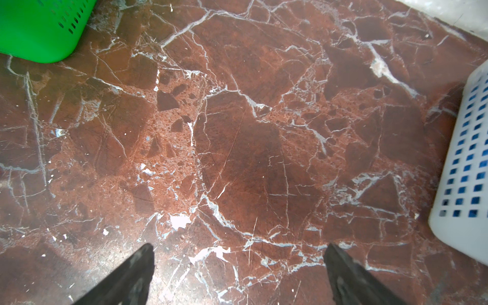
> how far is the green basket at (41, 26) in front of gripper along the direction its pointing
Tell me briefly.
The gripper's remaining advance to be level with the green basket at (41, 26) is 15.0 centimetres.
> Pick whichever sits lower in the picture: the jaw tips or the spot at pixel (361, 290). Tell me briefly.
The spot at pixel (361, 290) is lower in the picture.
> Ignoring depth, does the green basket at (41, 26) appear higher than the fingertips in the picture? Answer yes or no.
Yes.
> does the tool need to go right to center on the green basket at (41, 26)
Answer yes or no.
No
